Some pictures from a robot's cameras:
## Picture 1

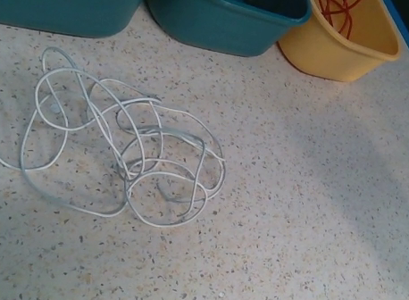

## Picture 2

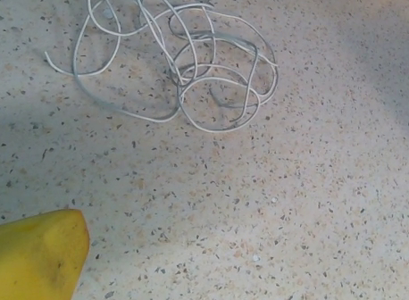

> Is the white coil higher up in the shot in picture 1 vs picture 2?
no
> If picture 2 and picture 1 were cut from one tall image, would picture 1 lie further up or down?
up
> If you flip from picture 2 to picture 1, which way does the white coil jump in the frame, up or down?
down
